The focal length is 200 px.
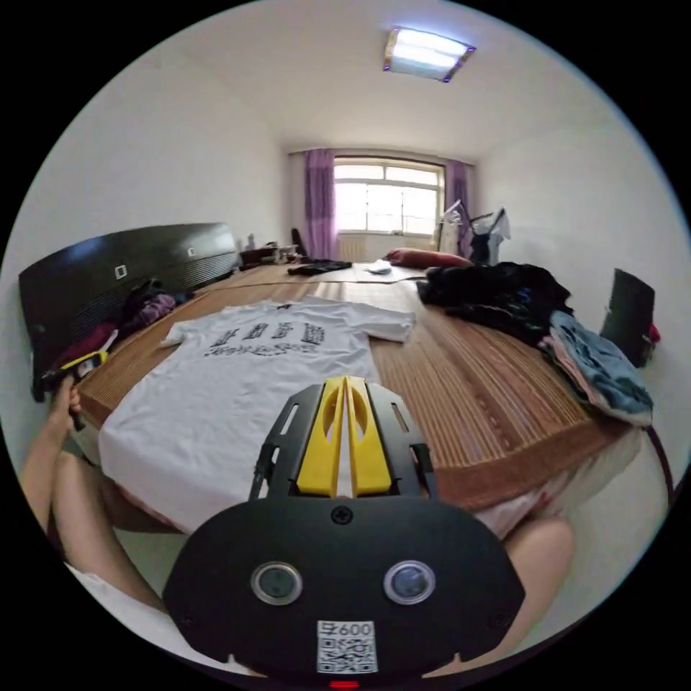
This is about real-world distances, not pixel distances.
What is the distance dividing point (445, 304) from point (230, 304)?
1.28m

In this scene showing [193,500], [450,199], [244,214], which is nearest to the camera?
[193,500]

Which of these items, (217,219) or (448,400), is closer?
(448,400)

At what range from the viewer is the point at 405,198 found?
467.4 centimetres

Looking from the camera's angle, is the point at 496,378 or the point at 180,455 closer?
the point at 180,455

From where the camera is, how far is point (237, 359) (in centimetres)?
63.3

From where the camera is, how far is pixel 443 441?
367 mm

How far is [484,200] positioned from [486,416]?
608.5cm

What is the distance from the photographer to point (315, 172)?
13.936ft

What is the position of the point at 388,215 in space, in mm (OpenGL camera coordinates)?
(1224, 3996, -4985)

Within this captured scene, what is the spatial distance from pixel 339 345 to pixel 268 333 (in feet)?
1.00

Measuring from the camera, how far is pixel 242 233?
307.6cm

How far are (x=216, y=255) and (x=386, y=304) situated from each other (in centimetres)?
271.4

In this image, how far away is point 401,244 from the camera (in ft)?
17.13

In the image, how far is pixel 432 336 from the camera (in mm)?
752

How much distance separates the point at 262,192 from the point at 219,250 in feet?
8.07

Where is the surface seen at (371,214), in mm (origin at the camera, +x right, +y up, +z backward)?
(745, 4012, -5019)

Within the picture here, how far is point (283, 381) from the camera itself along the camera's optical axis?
54.1cm

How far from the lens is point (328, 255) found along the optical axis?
5.42 metres

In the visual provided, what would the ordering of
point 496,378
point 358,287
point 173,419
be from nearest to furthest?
point 173,419 → point 496,378 → point 358,287

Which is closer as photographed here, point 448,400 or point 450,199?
point 448,400

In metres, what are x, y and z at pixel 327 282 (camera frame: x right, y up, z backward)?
(-0.148, 0.562, -1.531)

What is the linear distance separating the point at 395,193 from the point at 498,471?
657.9cm
